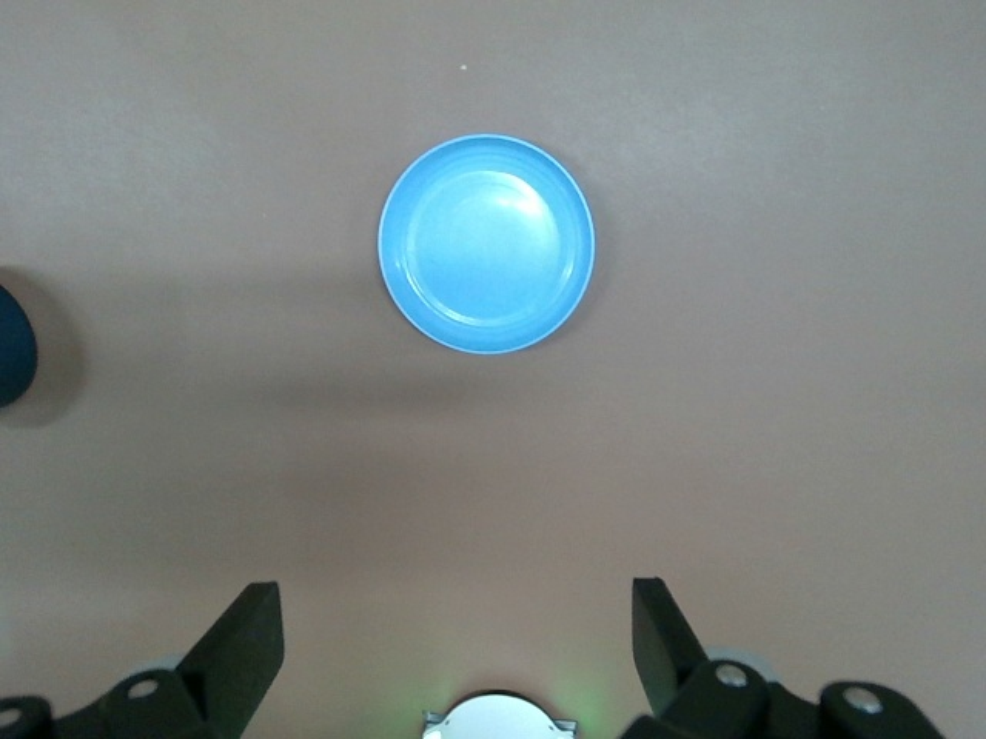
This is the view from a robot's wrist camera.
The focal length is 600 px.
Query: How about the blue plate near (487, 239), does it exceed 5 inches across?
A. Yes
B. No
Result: A
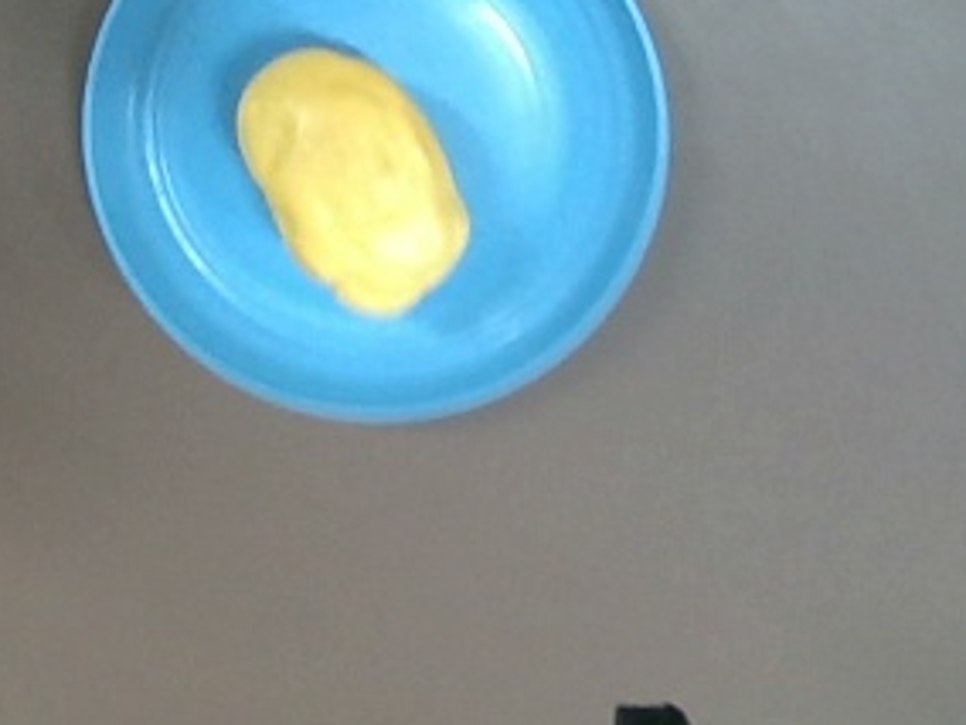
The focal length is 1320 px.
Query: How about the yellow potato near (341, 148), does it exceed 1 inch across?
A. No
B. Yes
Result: B
